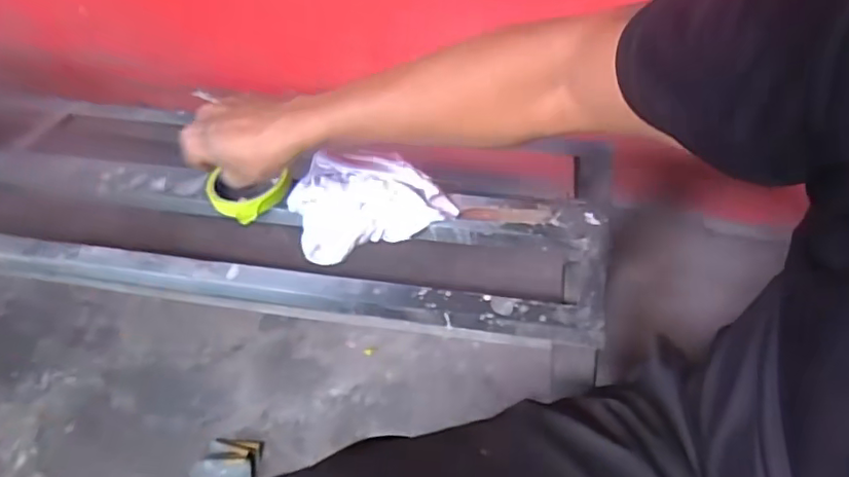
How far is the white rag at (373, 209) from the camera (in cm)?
64.7
